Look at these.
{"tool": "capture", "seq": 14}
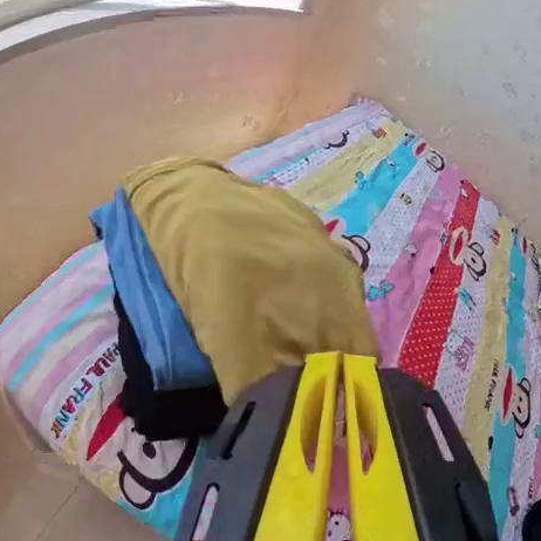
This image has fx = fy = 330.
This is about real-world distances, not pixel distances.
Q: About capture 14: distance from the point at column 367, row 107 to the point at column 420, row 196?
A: 58.2 cm
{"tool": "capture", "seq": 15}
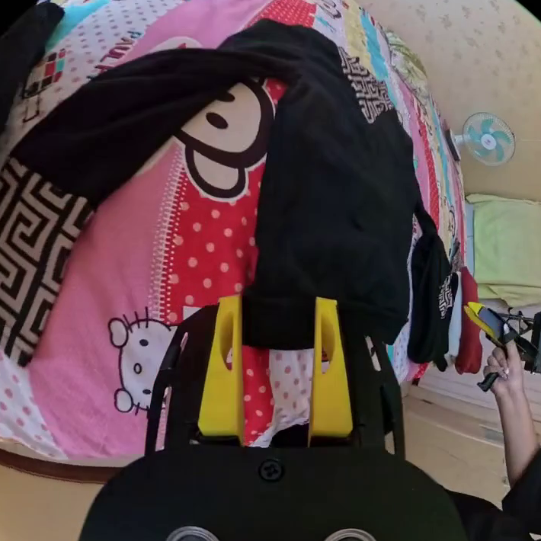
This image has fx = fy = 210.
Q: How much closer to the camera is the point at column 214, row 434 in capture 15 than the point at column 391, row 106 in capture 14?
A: 141.7 cm
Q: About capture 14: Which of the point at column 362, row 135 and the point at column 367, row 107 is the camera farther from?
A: the point at column 367, row 107
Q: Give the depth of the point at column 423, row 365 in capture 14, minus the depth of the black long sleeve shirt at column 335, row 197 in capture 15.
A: 42.3 cm
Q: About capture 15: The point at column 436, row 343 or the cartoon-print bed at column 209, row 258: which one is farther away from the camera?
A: the point at column 436, row 343
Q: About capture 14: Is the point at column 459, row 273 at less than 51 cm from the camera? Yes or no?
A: no
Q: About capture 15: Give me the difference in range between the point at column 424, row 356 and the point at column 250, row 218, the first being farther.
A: 21.4 cm
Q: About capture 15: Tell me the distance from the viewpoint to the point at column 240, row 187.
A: 19.9 cm
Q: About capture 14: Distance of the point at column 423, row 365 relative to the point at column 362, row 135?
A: 93.2 cm
